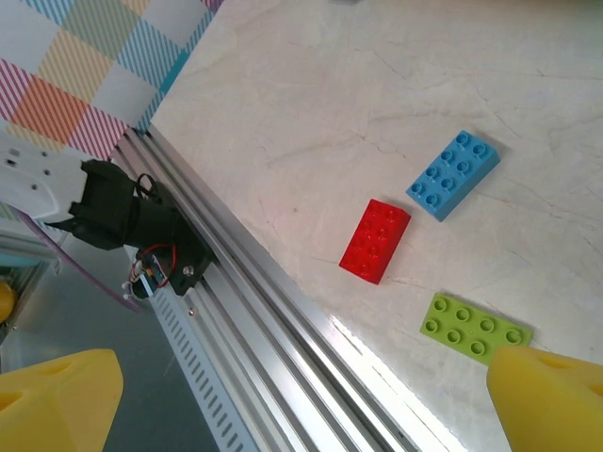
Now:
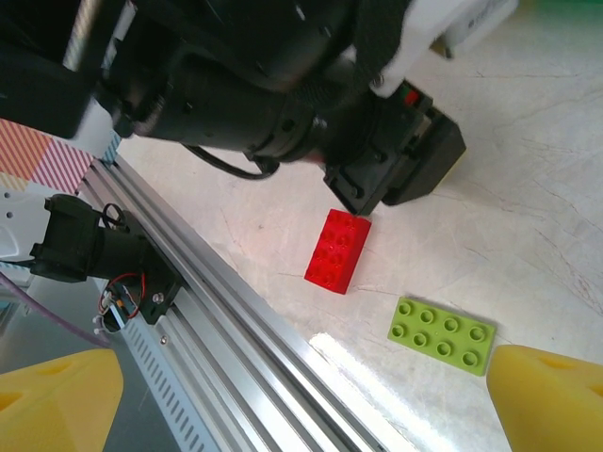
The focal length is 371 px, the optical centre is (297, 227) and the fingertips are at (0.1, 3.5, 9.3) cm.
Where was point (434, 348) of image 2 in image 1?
[467, 346]
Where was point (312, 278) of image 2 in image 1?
[347, 266]
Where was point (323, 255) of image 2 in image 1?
[360, 245]
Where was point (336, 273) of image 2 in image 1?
[372, 263]
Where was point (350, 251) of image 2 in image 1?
[388, 243]
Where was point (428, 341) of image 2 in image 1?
[461, 338]
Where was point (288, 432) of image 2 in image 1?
[311, 411]
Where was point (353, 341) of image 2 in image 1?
[383, 331]
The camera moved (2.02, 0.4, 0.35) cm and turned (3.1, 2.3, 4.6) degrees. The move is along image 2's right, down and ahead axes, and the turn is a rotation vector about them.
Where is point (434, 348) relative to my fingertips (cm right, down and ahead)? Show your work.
Match in image 1: (467, 346)
Lens distortion: small
Without the rotation = (467, 346) rotated by (-3.1, -2.3, -4.6) degrees = (462, 353)
Shift in x = 462 − 434 = 28 px
Pixels from centre = 462 − 297 = 165 px
Depth = (focal length × move right − pixels from centre × move ahead) ÷ shift = (371 × 2.02 − 165 × 0.35) ÷ 28 = (749.42 − 57.75) ÷ 28 = 691.67 ÷ 28 = 24.7 cm
Right of the camera = (x − centre x) × depth ÷ focal length = (434 − 297) × 24.7 ÷ 371 = 9.1 cm
Down from the camera = (y − centre y) × depth ÷ focal length = (348 − 227) × 24.7 ÷ 371 = 8.1 cm
Offset = (right, down, depth) − fingertips = (9.1, 8.1, 24.7) − (0.1, 3.5, 9.3) = (9.0, 4.6, 15.4) cm
Would the fingertips close on that exact spot? no
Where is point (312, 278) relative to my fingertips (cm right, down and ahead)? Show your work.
Match in image 1: (347, 266)
Lens distortion: small
Without the rotation = (347, 266) rotated by (-3.1, -2.3, -4.6) degrees = (336, 283)
Shift in x = 336 − 312 = 24 px
Pixels from centre = 336 − 297 = 39 px
Depth = (focal length × move right − pixels from centre × move ahead) ÷ shift = (371 × 2.02 − 39 × 0.35) ÷ 24 = (749.42 − 13.65) ÷ 24 = 735.77 ÷ 24 = 30.7 cm
Right of the camera = (x − centre x) × depth ÷ focal length = (312 − 297) × 30.7 ÷ 371 = 1.2 cm
Down from the camera = (y − centre y) × depth ÷ focal length = (278 − 227) × 30.7 ÷ 371 = 4.2 cm
Offset = (right, down, depth) − fingertips = (1.2, 4.2, 30.7) − (0.1, 3.5, 9.3) = (1.1, 0.7, 21.4) cm
Would the fingertips close on that exact spot? no
